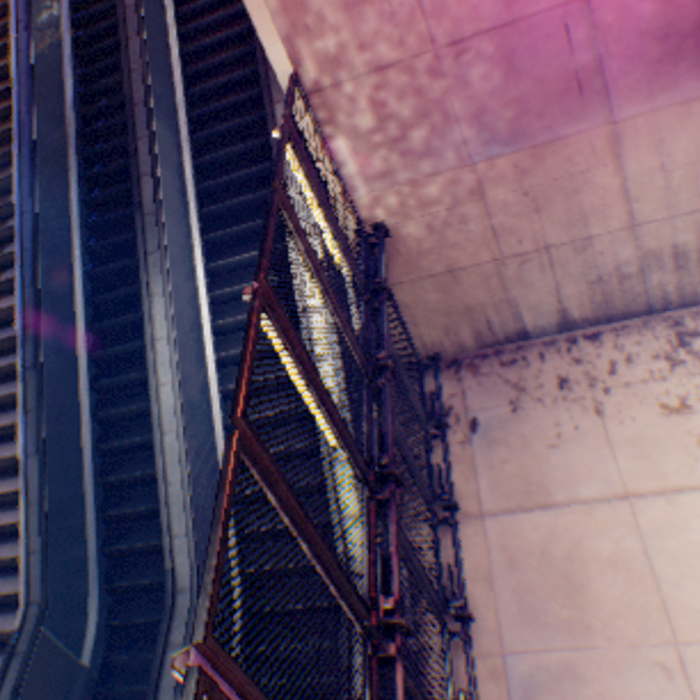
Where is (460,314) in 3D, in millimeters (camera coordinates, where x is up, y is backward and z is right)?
(560, -10410, 1430)

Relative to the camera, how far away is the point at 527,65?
7.84 m

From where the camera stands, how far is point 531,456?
9.50m

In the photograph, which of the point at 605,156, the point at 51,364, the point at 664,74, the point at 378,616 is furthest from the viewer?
the point at 51,364

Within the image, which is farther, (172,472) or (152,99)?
(152,99)

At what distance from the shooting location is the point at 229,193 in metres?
10.1

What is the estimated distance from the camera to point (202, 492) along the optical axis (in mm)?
8606

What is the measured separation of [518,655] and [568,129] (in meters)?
5.45

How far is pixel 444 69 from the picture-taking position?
7855 millimetres

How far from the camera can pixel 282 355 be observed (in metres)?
5.40

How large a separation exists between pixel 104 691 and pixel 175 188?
624 cm

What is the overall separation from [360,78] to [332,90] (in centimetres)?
33

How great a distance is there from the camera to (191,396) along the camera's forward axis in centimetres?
879

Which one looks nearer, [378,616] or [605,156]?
[378,616]

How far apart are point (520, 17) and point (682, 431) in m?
4.91

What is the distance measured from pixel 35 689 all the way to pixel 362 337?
5.20 m

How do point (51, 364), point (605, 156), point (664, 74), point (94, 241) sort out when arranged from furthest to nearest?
1. point (94, 241)
2. point (51, 364)
3. point (605, 156)
4. point (664, 74)

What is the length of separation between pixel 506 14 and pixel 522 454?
5088 millimetres

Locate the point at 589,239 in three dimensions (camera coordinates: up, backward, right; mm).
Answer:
(1437, -9484, 2842)

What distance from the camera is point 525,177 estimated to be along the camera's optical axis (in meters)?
8.85

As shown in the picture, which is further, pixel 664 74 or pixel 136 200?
pixel 136 200

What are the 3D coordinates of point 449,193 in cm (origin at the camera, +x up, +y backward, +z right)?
(194, -900, 116)

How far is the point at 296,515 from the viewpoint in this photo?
5.05m
